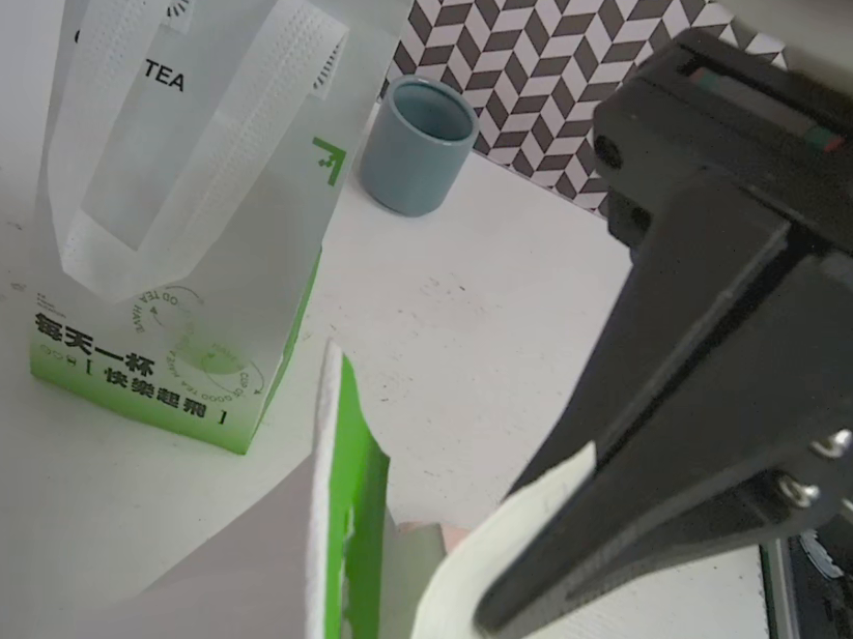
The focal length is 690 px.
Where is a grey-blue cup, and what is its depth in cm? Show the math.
Pixel: (422, 134)
Endpoints: (393, 209), (443, 84)
Span in pixels = √((443 - 393)² + (209 - 84)²) = 135 px
Physical span ≈ 10.2 cm
Depth = focal length × physical span / span in pixels = 690 × 10.2 / 135 = 52.1 cm
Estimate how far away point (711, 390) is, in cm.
10.8
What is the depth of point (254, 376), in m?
0.331
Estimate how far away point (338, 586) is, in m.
0.089
